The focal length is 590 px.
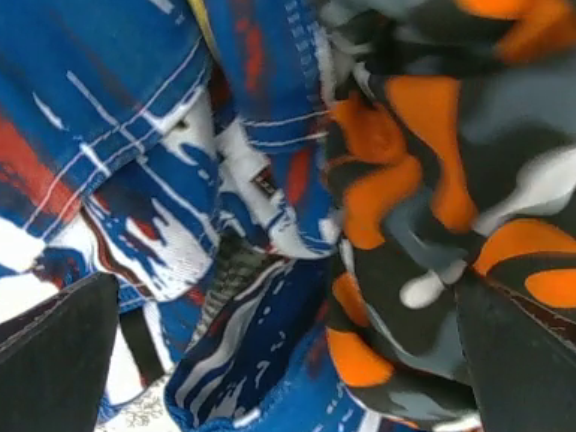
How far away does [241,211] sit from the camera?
225 millimetres

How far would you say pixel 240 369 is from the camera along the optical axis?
22.3 centimetres

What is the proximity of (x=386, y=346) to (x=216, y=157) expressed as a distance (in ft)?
0.27

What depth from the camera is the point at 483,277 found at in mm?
134

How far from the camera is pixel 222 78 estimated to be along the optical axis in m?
0.20

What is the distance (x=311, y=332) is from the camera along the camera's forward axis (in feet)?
0.69

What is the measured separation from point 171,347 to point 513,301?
0.13m

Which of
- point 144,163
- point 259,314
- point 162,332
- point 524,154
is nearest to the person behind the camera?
point 524,154

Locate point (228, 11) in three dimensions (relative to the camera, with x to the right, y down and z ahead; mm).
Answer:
(-17, -57, 163)

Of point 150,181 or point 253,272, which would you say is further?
point 253,272

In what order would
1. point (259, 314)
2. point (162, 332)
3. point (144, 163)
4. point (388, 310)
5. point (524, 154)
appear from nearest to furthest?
point (524, 154), point (388, 310), point (144, 163), point (162, 332), point (259, 314)

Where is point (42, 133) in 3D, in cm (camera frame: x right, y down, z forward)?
(-7.1, -2.4, 17.0)

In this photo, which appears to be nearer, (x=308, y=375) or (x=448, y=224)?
(x=448, y=224)

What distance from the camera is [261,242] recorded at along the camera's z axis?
0.23 meters

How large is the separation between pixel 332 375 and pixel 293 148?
0.288 feet

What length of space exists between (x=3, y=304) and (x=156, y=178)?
0.323 feet

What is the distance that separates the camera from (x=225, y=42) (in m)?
0.17

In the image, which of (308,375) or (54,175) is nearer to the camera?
(54,175)

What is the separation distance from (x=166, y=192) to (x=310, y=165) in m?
0.05

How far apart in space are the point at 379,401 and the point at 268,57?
4.41 inches

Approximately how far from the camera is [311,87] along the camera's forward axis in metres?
0.17

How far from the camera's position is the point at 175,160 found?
184 mm

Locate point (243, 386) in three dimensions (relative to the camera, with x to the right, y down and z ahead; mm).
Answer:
(-17, 63, 217)
